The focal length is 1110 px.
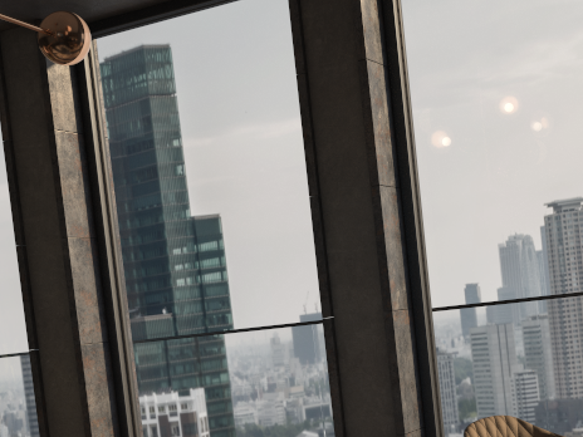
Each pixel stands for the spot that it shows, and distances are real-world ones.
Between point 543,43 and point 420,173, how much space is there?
33.0 inches

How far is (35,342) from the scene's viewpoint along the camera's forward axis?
639 cm

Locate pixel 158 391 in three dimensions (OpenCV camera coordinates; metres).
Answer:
(-0.76, 0.99, 6.32)

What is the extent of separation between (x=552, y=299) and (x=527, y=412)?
1.84 ft

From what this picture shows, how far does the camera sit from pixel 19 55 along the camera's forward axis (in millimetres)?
6502

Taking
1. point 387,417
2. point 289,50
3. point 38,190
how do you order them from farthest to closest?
point 38,190, point 289,50, point 387,417

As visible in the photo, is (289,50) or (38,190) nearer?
(289,50)

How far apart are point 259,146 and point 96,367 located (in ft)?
5.14

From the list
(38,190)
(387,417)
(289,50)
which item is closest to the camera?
(387,417)

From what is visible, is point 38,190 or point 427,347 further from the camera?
point 38,190

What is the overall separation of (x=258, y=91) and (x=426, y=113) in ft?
3.19

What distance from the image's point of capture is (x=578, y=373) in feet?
17.0

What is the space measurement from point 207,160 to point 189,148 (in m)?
0.14

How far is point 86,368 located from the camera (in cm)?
623

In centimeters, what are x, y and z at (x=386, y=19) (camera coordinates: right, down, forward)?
(47, -96, 568)

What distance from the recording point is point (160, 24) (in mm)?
6375

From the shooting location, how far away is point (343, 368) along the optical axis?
17.9ft

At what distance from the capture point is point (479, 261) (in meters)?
5.44

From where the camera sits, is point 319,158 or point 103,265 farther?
point 103,265

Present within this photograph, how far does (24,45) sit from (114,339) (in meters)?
1.71

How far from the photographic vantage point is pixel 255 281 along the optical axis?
6.04 meters

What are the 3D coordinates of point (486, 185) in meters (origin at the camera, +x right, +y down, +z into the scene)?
(0.95, -0.16, 5.44)

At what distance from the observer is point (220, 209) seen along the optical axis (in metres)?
6.16
